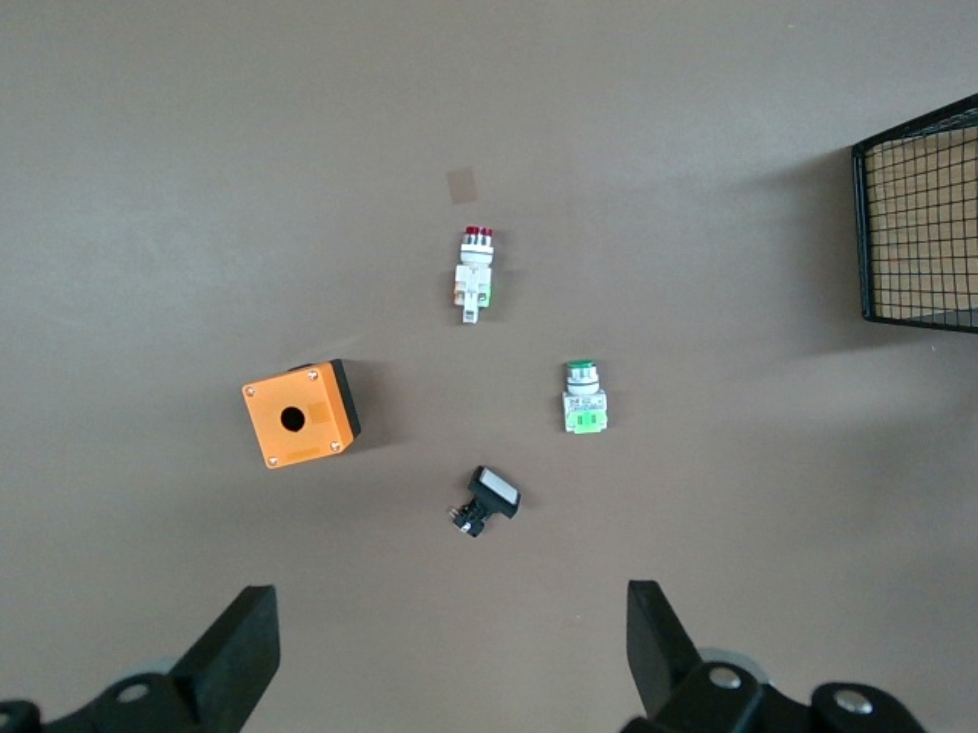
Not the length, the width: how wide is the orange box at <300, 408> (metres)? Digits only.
0.084
